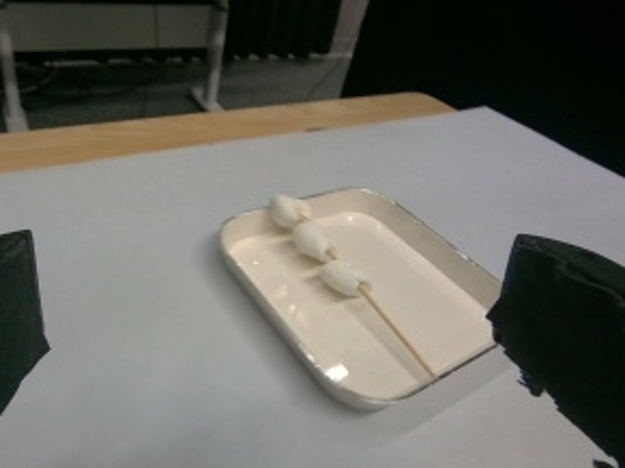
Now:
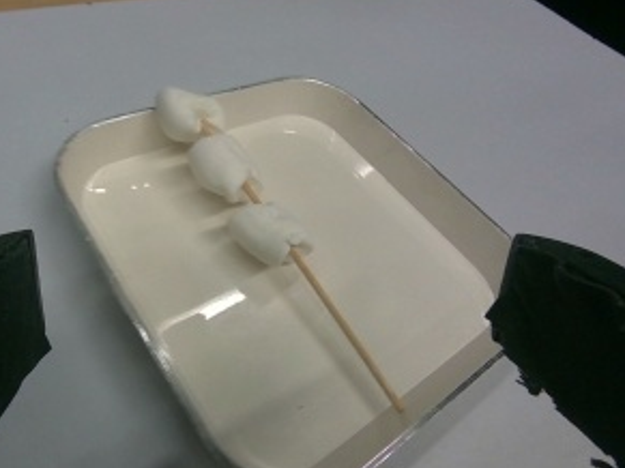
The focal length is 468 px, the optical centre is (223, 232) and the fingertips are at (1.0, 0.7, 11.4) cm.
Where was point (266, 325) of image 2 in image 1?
[346, 330]
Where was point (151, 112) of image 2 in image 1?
[266, 210]
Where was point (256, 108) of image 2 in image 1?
[329, 207]
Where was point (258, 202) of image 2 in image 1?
[337, 259]
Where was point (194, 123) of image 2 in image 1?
[294, 215]
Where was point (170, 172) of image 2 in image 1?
[278, 245]
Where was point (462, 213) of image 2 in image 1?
[468, 269]
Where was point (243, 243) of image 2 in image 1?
[330, 283]
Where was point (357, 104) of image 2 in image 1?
[394, 204]
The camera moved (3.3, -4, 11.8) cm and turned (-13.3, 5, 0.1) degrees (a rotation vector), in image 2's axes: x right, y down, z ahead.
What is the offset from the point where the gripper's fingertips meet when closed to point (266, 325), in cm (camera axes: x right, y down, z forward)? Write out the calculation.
In image 1: (346, 330)
Lens distortion: small
Without the rotation = (346, 330) rotated by (13.3, -5, -0.1) degrees = (301, 219)
Parallax in y = 219 - 325 = -106 px
Pixels from centre = 219 - 232 = -13 px
Depth = (focal length × move down - pixels from centre × move ahead) / parallax = (468 × (-4) - (-13) × 11.8) / (-106) = (-1872 - (-153.4)) / (-106) = -1718.6 / (-106) = 16.2 cm
Right of the camera = (x - centre x) × depth / focal length = (266 - 223) × 16.2 / 468 = 1.5 cm
Down from the camera = (y - centre y) × depth / focal length = (325 - 232) × 16.2 / 468 = 3.2 cm
Offset = (right, down, depth) - fingertips = (1.5, 3.2, 16.2) - (1.0, 0.7, 11.4) = (0.5, 2.5, 4.8) cm
Between the fingers? no
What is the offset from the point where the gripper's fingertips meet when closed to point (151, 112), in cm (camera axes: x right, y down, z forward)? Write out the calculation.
In image 1: (266, 210)
Lens distortion: small
Without the rotation = (266, 210) rotated by (13.3, -5, -0.1) degrees = (226, 98)
Parallax in x = 226 - 151 = 75 px
Pixels from centre = 226 - 223 = 3 px
Depth = (focal length × move right - pixels from centre × move ahead) / parallax = (468 × 3.3 - 3 × 11.8) / 75 = (1544.4 - 35.4) / 75 = 1509 / 75 = 20.1 cm
Right of the camera = (x - centre x) × depth / focal length = (151 - 223) × 20.1 / 468 = -3.1 cm
Down from the camera = (y - centre y) × depth / focal length = (112 - 232) × 20.1 / 468 = -5.2 cm
Offset = (right, down, depth) - fingertips = (-3.1, -5.2, 20.1) - (1.0, 0.7, 11.4) = (-4.1, -5.9, 8.7) cm
Between the fingers? no
